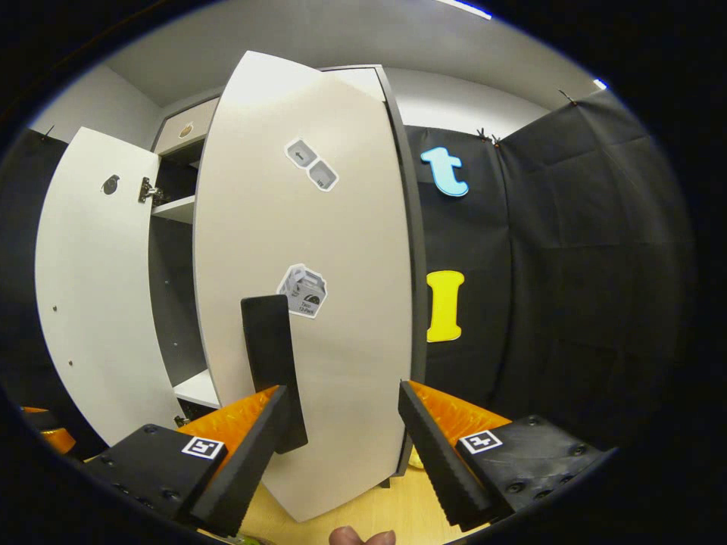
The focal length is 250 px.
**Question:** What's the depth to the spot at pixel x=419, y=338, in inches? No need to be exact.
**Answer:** Depth: 12 inches.

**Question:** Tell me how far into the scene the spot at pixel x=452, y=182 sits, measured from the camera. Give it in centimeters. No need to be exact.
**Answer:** About 92 centimeters.

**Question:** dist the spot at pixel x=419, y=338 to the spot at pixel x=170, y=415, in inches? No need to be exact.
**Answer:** 21 inches

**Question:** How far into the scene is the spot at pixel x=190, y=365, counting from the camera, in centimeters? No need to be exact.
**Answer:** Approximately 43 centimeters.

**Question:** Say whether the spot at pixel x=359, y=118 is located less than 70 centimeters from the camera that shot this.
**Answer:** Yep

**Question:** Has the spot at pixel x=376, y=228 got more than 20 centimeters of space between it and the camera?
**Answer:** Yep

